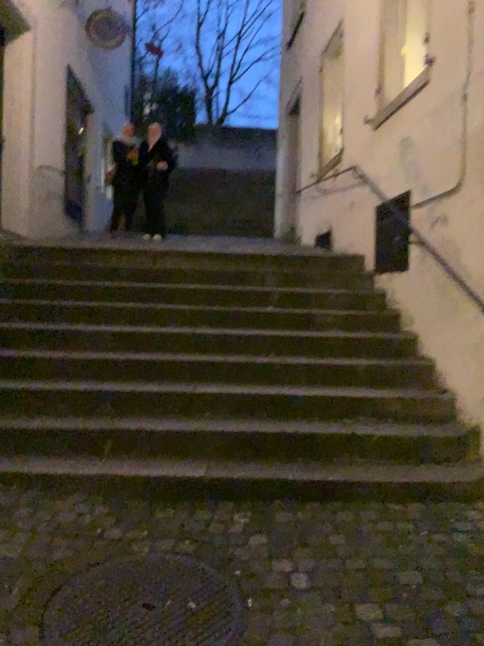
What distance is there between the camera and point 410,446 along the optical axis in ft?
10.3

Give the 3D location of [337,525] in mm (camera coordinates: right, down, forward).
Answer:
(460, 993, 2559)

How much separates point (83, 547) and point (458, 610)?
1.52m

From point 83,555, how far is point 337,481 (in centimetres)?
137

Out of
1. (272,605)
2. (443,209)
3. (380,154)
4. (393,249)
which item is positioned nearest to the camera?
(272,605)

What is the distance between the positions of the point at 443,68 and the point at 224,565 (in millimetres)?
3311

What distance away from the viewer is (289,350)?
4.00m

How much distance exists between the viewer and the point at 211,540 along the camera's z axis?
2.46 m

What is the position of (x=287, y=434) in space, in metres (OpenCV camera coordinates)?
(0.28, 0.71, 3.25)

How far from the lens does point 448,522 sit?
2.56m

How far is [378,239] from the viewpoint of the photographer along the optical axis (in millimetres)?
4691

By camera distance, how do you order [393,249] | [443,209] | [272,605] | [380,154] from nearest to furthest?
[272,605] → [443,209] → [393,249] → [380,154]

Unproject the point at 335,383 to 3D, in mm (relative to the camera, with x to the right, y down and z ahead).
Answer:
(649, 465, 3705)

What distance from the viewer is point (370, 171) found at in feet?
16.3

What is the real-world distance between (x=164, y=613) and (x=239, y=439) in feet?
4.54

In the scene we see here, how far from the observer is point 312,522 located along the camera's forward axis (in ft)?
8.48

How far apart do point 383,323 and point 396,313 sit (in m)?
0.14

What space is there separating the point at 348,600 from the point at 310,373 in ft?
6.10

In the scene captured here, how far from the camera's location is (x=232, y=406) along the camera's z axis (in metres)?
3.53

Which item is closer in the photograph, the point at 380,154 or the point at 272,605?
the point at 272,605

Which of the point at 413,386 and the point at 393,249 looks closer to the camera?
the point at 413,386

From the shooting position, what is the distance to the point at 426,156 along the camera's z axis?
3773 millimetres
